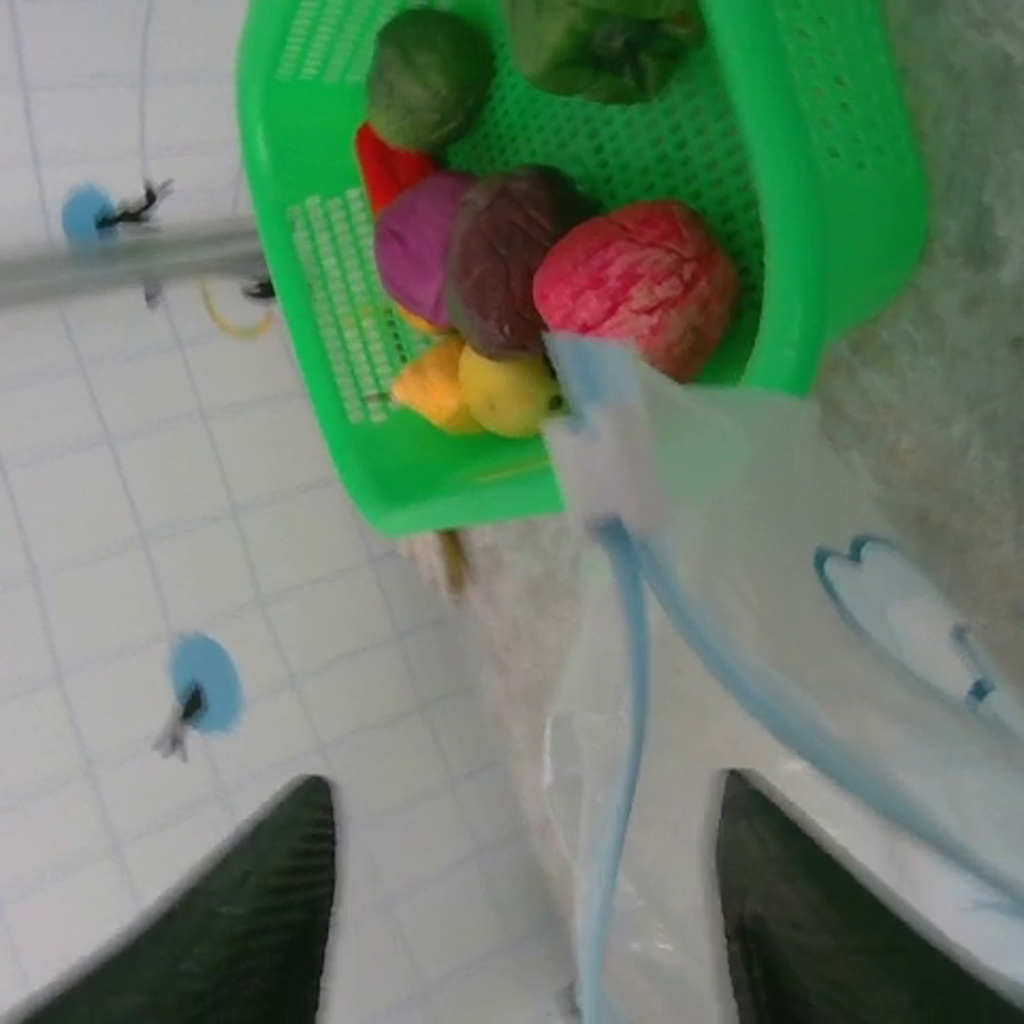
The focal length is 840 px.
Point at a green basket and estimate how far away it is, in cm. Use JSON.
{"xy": [777, 133], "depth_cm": 17.3}
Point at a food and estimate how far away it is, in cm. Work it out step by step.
Position in the image: (643, 276)
Edge pixels: (559, 241), (730, 313)
Size in the image = √((730 − 559)² + (313 − 241)²) = 186 px
Physical size ≈ 6.4 cm
Distance from the camera = focal length × physical size / size in the image = 840 × 6.4 / 186 = 28.9 cm
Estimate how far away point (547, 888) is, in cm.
73.3
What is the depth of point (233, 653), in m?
0.695
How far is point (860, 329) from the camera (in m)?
0.275
